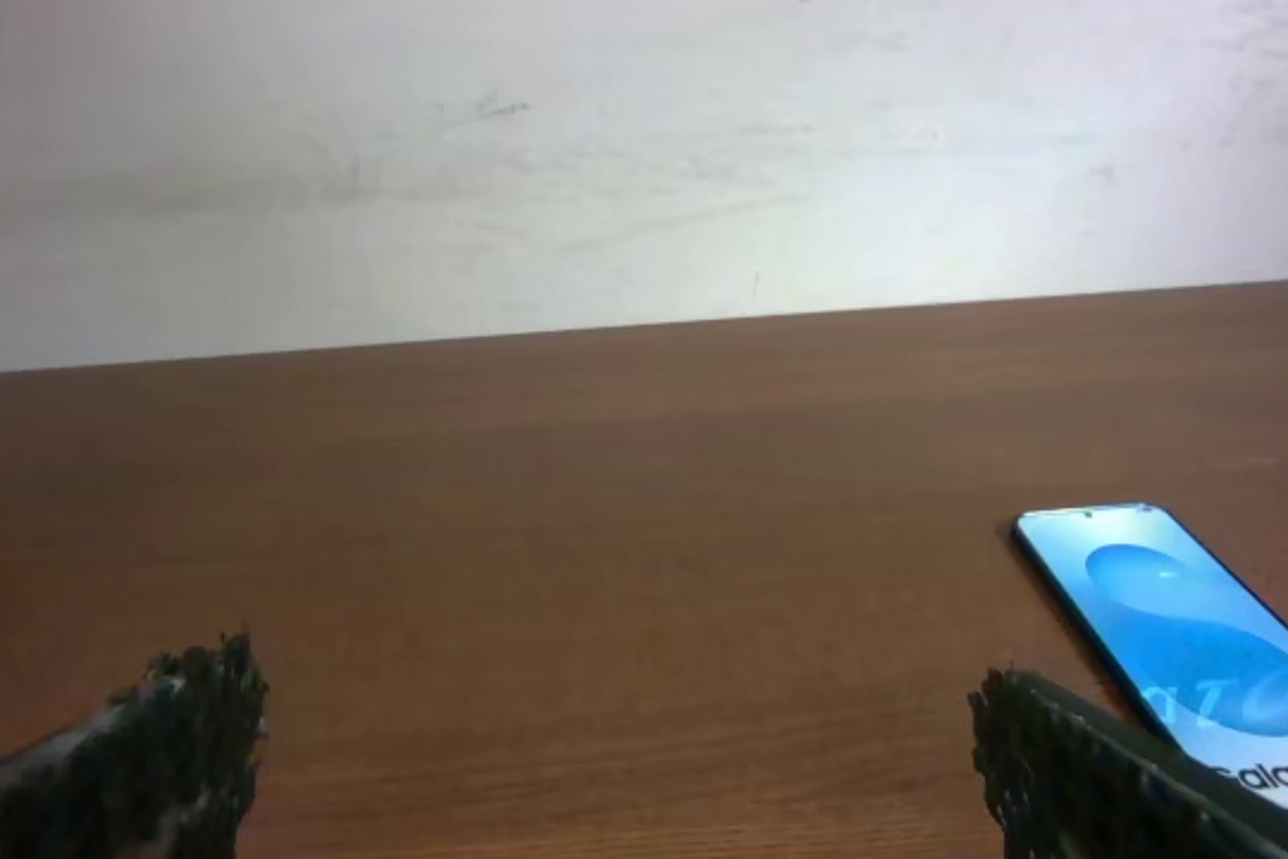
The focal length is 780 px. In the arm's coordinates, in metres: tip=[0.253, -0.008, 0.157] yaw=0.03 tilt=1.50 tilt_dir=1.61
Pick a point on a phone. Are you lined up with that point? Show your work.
Phone: at (1234, 690)
Spot straight below the gripper: below the image
Error right in the image ≈ 0.213 m
Error up in the image ≈ 0.135 m
Image right, in the arm's axes = (cos(yaw), sin(yaw)) = (cos(0.03), sin(0.03)) = (1.000, 0.030)
Image up, in the arm's axes = (-sin(yaw), cos(yaw)) = (-0.030, 1.000)
Move = error right × image right + error up × image up = 0.213 × (1.000, 0.030) + 0.135 × (-0.030, 1.000) = (0.209, 0.141) m
Goal = tip + move = (0.253, -0.008) + (0.209, 0.141) = (0.462, 0.133) m
Length of the move = √(0.209² + 0.141²) = 0.252 m
Lined up (within 0.02 m)? 0.252 ≥ 0.02, so no
